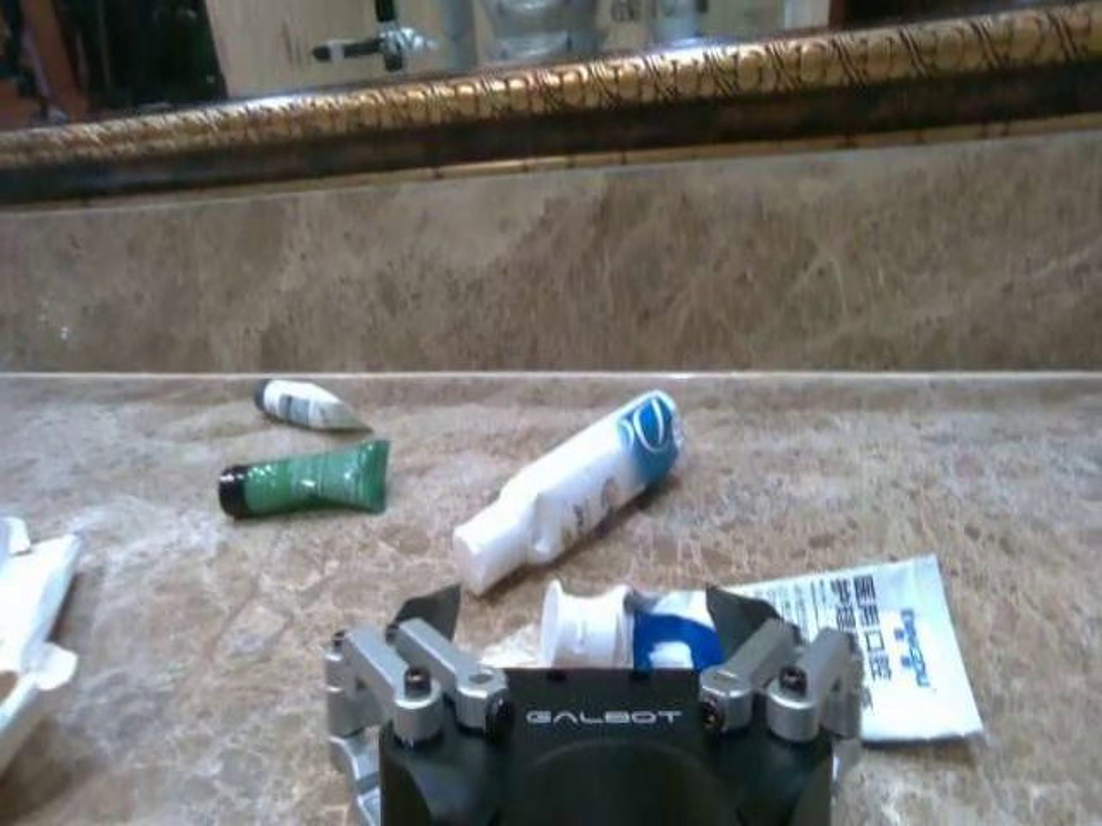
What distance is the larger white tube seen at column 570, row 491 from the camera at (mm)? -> 287 millimetres
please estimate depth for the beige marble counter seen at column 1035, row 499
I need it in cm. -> 29.8 centimetres
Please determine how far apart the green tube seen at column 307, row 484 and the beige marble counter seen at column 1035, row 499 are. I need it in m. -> 0.410 metres
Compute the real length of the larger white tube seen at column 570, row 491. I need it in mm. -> 140 millimetres
